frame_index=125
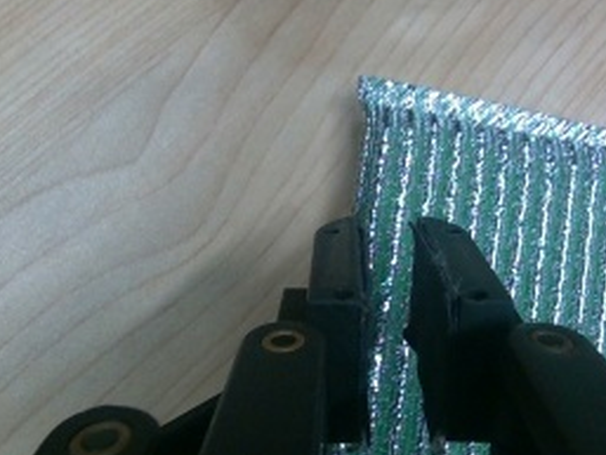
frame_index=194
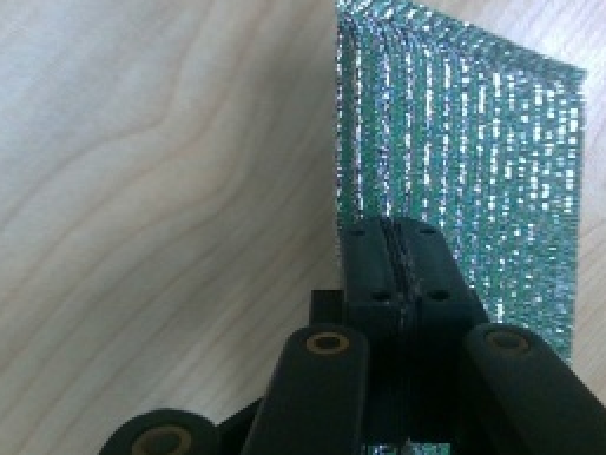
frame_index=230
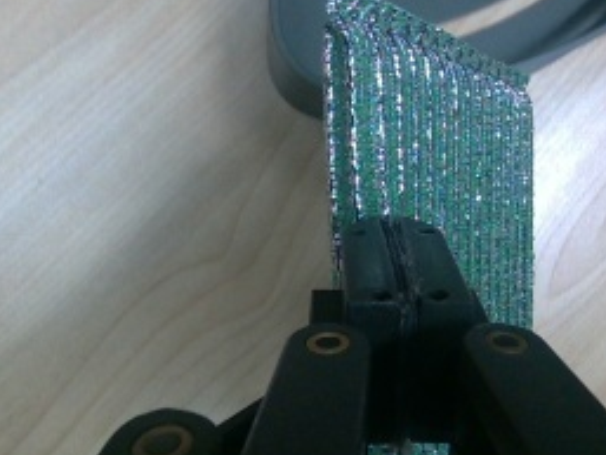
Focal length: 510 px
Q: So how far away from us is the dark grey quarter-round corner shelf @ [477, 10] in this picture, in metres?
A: 0.215 metres
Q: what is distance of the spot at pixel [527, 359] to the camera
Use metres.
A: 0.067 metres
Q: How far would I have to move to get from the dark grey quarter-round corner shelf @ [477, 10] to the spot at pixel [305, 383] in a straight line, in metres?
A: 0.202 metres
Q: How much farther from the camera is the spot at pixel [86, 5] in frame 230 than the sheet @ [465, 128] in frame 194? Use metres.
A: 0.072 metres
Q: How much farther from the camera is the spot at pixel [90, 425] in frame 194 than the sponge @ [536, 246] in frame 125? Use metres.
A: 0.027 metres
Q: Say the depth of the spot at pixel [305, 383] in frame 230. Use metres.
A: 0.065 metres
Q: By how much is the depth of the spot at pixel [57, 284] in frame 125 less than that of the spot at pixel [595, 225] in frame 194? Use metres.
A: 0.031 metres
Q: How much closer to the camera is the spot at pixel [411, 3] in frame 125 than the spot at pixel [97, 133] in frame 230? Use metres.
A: 0.056 metres
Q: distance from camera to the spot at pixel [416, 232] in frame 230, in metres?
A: 0.112 metres
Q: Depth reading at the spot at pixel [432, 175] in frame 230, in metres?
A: 0.146 metres
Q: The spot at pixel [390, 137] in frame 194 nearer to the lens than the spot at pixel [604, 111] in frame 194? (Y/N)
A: Y
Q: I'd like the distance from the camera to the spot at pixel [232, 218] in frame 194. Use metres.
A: 0.151 metres
